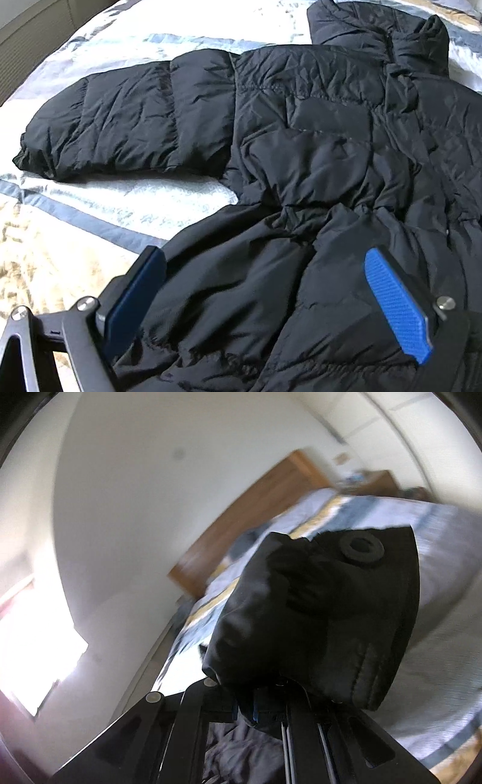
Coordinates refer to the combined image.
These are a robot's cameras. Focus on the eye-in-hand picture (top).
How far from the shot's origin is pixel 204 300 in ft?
0.63

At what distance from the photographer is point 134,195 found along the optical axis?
11.37 inches

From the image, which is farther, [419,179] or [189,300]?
[419,179]

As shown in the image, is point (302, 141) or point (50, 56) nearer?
point (302, 141)

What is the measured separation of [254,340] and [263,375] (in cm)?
2.8

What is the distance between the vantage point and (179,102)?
0.32m

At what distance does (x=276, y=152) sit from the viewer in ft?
0.83

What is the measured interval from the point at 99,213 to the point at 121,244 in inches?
1.98

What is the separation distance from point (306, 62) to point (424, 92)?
0.20 meters

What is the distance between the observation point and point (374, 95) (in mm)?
332

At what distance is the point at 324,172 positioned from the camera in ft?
0.79

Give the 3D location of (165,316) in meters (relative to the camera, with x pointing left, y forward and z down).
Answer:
(0.060, 0.189, 0.094)

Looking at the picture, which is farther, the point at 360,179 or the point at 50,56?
the point at 50,56

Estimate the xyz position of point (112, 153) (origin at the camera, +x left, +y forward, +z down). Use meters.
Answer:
(0.149, 0.282, -0.046)

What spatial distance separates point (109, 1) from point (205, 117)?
1640 mm

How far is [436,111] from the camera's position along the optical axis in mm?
319

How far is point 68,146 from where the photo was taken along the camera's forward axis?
0.28 m

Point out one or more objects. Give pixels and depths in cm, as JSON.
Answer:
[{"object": "striped bed", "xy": [103, 219], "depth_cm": 27.5}, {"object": "black puffer jacket", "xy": [325, 158], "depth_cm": 24.8}]
